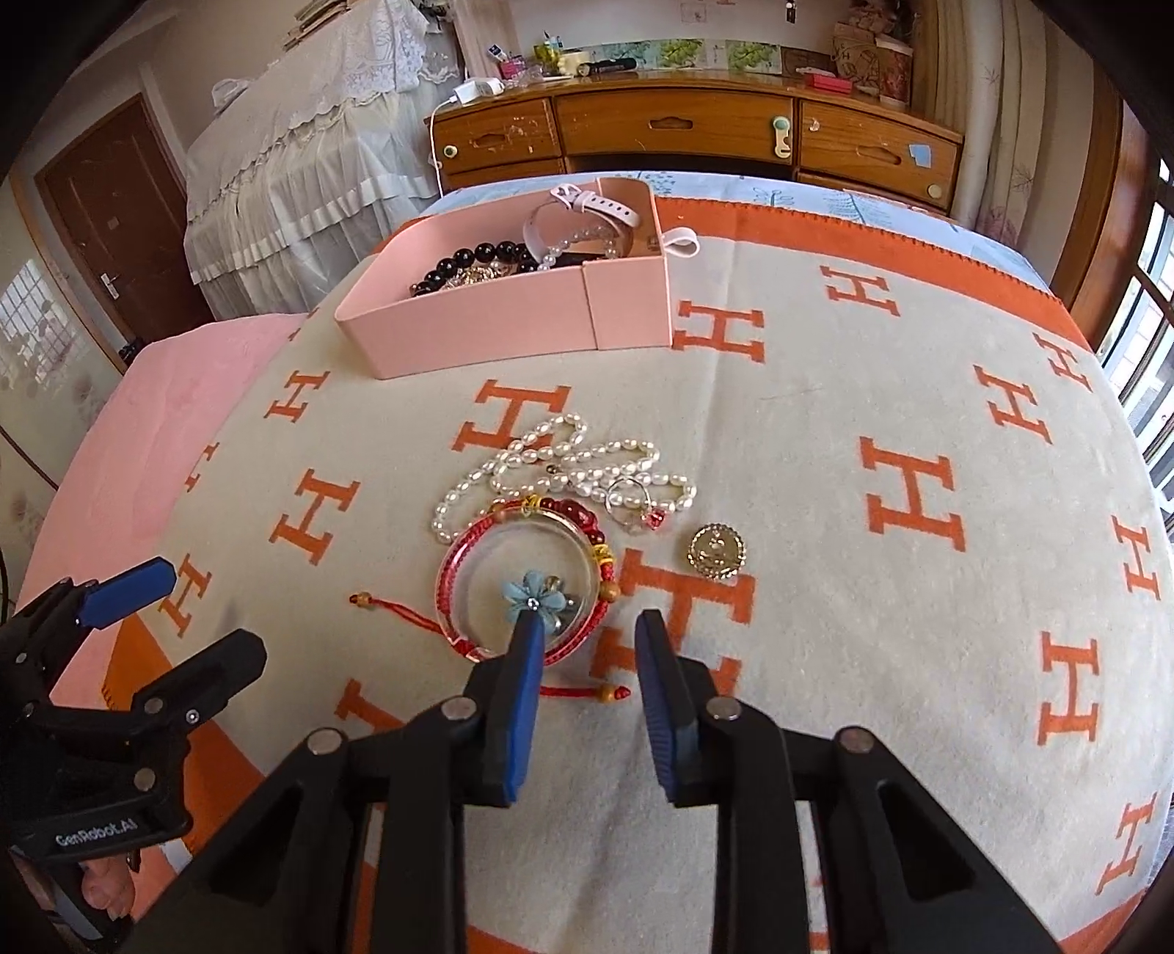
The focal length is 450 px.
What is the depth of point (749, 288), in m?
0.221
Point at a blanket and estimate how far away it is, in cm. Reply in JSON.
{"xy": [881, 368], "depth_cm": 17.7}
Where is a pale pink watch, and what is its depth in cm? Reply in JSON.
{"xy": [588, 202], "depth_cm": 20.1}
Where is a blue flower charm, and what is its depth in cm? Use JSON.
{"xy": [533, 591], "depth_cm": 13.4}
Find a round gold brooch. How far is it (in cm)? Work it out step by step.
Pixel: (717, 551)
Opposite edges: (695, 531), (737, 572)
Apparent size = sqrt((737 - 695)^2 + (572 - 531)^2) = 59 px
Actual size: about 2.0 cm
Distance = focal length * actual size / apparent size = 450 * 2.0 / 59 = 15.3 cm
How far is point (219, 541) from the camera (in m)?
0.194
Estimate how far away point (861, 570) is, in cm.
13.2
